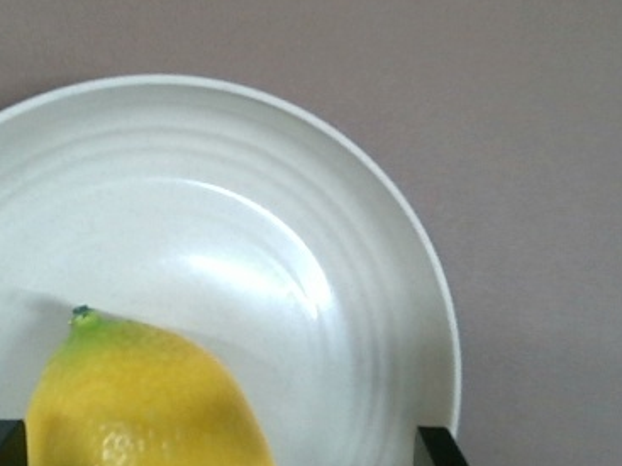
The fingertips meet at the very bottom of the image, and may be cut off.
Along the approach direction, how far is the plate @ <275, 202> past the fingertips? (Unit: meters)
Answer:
0.064 meters.
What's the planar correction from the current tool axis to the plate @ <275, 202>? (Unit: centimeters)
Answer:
Right 1.4 centimeters, up 5.9 centimeters.
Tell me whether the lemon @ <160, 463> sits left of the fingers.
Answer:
Yes.
